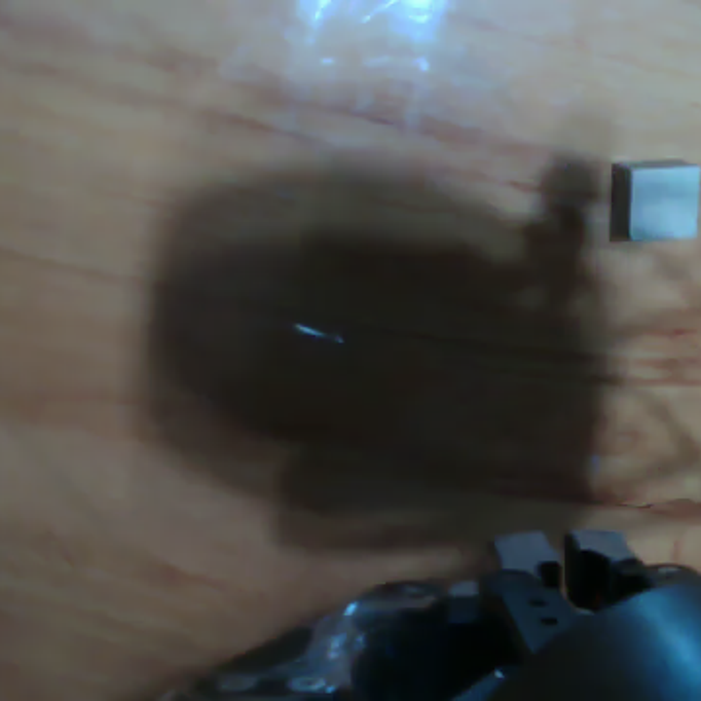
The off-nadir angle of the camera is 17°.
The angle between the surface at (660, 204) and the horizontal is 3°.
